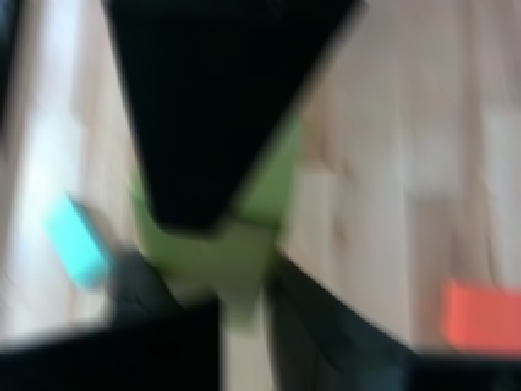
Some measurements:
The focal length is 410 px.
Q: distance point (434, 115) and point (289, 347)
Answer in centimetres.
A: 21.4 cm.
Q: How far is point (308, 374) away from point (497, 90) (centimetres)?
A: 23.9 cm.
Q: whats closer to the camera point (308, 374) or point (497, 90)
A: Point (308, 374).
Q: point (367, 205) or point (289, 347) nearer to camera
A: Point (289, 347).
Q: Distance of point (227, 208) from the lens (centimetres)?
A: 6.6 cm.
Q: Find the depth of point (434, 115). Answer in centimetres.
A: 25.4 cm.
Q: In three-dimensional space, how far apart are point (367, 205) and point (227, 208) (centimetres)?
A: 19.8 cm.
